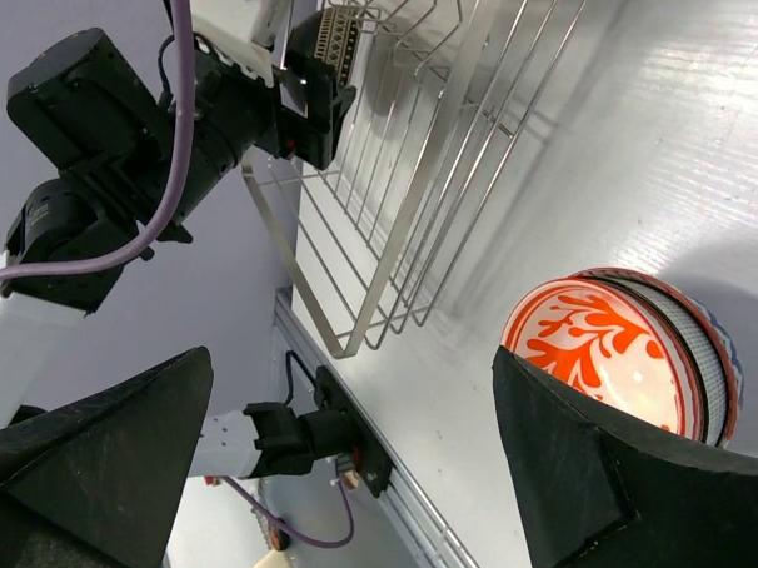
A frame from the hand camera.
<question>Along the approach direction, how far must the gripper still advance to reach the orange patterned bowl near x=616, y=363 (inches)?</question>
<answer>2.6</answer>
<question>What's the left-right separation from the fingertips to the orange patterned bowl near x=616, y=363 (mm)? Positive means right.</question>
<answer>143</answer>
